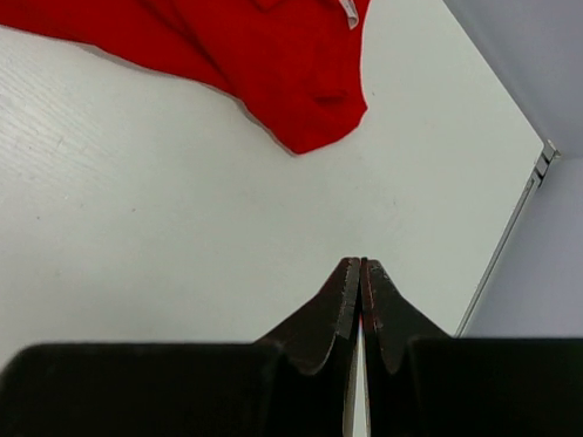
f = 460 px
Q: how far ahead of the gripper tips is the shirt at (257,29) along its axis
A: Approximately 12.0 inches
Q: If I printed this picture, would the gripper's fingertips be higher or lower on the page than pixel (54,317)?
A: Higher
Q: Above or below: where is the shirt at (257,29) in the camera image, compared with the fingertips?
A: Above
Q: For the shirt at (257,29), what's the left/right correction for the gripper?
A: Left 3.6 inches
